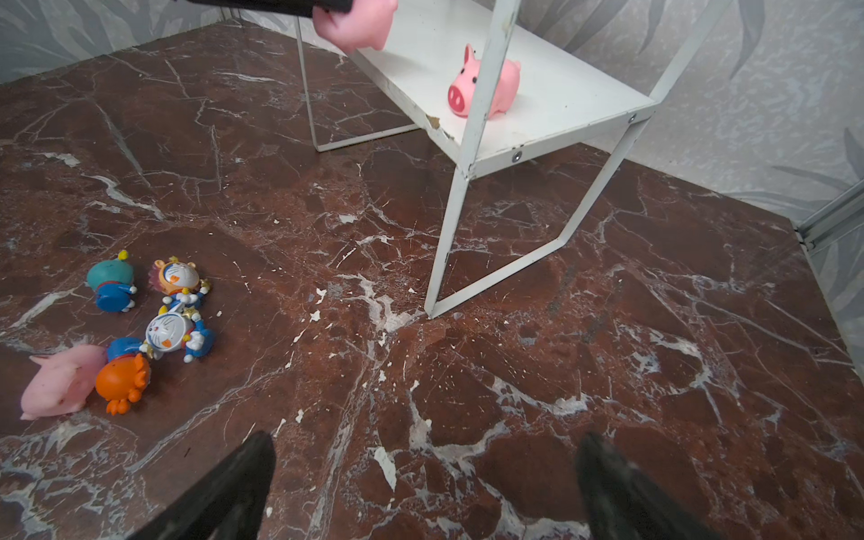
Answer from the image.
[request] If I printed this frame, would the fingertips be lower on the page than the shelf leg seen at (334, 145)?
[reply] Yes
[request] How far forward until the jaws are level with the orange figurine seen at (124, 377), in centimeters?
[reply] 10 centimeters
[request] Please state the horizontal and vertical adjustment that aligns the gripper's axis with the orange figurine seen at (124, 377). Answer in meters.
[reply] Left by 0.20 meters; down by 0.07 meters
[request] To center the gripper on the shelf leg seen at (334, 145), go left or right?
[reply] Left
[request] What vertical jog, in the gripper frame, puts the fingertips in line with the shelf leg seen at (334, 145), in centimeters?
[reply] Up by 4 centimeters
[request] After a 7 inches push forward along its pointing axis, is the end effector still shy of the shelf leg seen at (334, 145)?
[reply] Yes
